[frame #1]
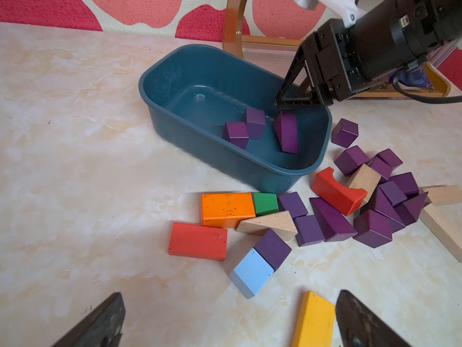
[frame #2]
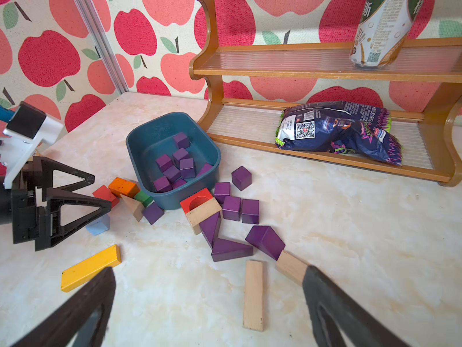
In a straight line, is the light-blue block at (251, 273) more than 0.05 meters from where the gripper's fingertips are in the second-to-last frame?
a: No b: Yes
b
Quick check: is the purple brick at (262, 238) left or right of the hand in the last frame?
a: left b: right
b
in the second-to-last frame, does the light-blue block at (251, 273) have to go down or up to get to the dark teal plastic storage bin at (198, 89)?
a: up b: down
a
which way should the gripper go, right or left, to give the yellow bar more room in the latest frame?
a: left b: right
b
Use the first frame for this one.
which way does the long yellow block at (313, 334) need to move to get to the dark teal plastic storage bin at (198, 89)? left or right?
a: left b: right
a
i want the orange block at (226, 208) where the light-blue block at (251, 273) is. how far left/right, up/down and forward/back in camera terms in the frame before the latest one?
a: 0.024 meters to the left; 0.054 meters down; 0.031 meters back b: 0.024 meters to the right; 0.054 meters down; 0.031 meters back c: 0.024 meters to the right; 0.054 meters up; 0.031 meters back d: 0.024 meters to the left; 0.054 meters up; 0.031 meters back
b
